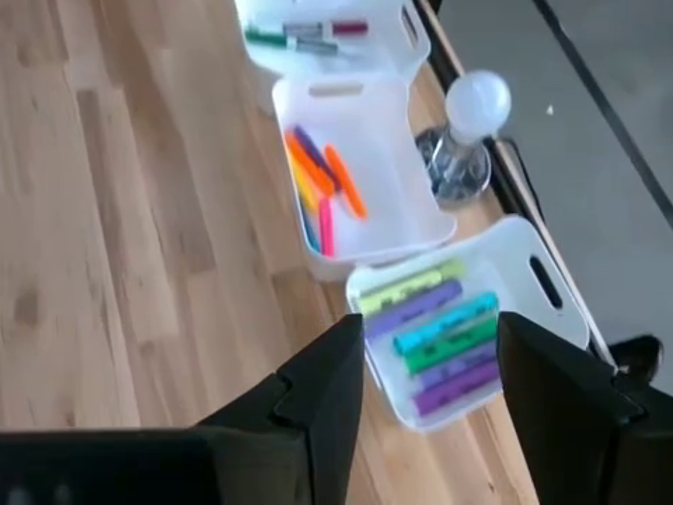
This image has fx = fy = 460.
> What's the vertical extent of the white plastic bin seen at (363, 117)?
I'd say 77 millimeters.
